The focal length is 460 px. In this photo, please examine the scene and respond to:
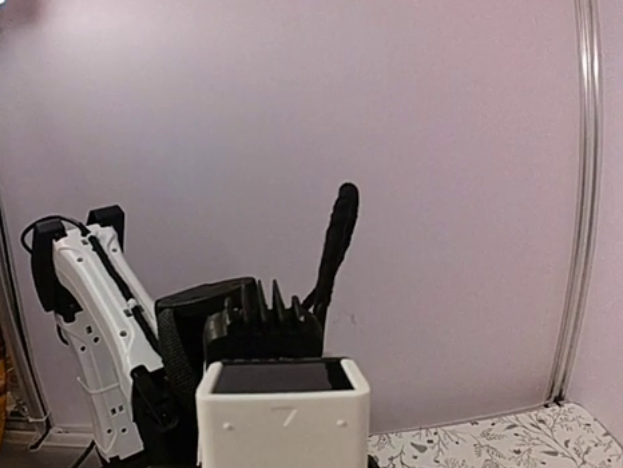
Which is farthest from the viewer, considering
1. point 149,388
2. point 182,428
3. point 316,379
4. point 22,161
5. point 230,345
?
point 22,161

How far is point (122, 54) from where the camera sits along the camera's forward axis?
59.9 centimetres

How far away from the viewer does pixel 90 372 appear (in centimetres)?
44.9

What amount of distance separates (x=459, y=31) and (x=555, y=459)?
703mm

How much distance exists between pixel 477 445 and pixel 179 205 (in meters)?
0.624

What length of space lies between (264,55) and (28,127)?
0.382 m

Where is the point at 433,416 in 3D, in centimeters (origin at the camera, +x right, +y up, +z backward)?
(23.9, -34.6, -80.5)

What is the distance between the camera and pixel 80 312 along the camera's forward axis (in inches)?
17.05

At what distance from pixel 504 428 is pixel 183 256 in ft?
2.055

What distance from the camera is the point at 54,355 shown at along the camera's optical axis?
0.695 m

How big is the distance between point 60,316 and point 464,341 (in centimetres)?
65.2

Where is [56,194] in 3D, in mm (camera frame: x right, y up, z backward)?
(-396, 66, -634)

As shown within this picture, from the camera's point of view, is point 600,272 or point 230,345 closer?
point 230,345

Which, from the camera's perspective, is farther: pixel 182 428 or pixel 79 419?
pixel 79 419

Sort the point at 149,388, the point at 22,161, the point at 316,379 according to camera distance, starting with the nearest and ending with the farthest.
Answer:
the point at 316,379
the point at 149,388
the point at 22,161

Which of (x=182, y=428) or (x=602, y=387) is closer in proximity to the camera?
(x=182, y=428)

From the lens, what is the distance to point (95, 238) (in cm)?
38.9

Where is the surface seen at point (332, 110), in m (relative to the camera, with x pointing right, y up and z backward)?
(0.032, 0.182, -0.656)

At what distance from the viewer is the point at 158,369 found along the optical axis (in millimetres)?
296

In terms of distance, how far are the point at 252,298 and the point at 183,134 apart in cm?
55.3

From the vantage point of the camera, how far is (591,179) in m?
0.705

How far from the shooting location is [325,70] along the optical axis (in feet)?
2.103

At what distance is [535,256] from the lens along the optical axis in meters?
0.752
